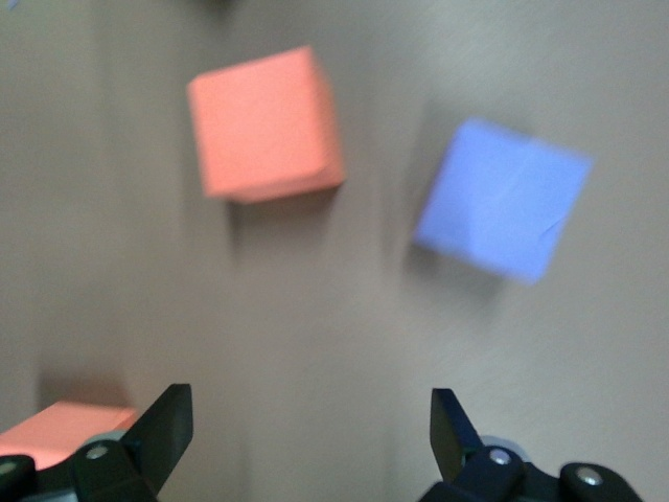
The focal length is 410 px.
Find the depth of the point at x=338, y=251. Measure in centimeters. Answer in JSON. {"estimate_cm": 25.8}
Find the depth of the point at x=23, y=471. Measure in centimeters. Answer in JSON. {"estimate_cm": 9.6}
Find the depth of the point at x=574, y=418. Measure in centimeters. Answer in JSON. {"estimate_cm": 24.4}
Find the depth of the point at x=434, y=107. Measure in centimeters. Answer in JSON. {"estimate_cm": 24.3}
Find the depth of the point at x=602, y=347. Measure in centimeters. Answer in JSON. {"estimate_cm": 23.9}
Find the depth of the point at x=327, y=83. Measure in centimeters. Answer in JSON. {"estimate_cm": 25.2}
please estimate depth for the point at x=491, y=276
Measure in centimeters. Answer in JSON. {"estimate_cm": 24.5}
